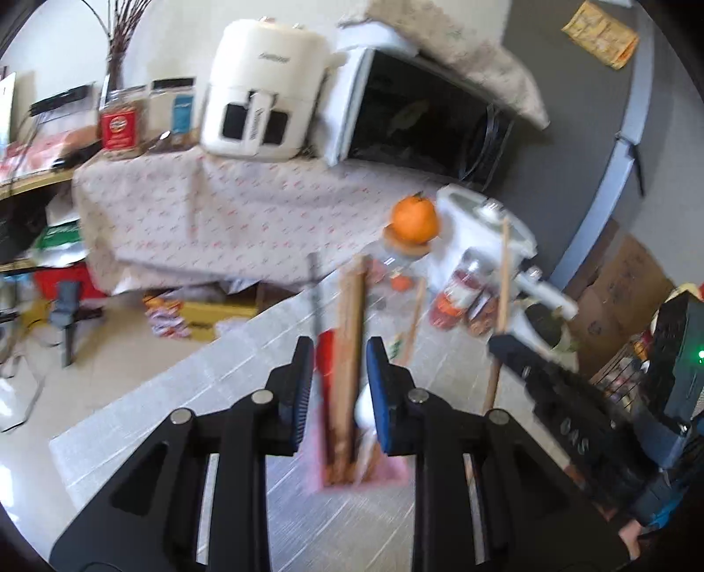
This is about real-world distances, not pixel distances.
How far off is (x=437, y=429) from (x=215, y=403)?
293 millimetres

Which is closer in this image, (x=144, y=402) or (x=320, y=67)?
(x=144, y=402)

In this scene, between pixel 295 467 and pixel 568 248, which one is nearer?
pixel 295 467

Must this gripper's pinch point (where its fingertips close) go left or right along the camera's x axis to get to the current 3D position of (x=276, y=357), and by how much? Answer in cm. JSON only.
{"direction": "left", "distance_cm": 8.5}

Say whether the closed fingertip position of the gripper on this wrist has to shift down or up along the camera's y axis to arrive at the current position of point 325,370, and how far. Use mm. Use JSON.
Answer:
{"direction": "down", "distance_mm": 34}

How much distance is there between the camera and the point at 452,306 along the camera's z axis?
16.80 inches

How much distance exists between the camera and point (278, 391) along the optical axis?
0.262 ft

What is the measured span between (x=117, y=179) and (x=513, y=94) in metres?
0.897

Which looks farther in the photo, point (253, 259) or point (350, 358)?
point (253, 259)

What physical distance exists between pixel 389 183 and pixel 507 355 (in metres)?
0.535

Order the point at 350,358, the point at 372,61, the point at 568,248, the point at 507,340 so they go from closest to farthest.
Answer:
the point at 507,340, the point at 350,358, the point at 372,61, the point at 568,248

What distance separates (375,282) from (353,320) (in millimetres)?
338

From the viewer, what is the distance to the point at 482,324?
0.452m

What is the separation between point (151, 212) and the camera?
44.4 centimetres

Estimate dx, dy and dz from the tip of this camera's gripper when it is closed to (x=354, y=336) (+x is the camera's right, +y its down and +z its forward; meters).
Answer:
(0.010, 0.007, 0.057)

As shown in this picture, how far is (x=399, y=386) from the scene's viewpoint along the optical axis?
0.084 m

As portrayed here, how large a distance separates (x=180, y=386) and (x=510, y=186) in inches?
39.14

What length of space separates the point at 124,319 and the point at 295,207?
0.561 meters

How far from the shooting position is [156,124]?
1.223ft

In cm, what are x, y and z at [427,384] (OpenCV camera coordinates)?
(13.0, 15.8, 36.5)

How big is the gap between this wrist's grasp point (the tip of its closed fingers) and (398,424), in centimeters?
6.4

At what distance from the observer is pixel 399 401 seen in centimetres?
7.6

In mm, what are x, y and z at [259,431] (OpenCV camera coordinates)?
(-22, 42, 63)

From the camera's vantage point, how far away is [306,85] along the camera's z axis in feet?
1.414

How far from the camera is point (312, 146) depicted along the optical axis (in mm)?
558

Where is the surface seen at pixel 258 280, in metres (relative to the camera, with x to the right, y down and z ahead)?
(-0.187, 0.006, 0.601)

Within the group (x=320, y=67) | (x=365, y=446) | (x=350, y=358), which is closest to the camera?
(x=350, y=358)
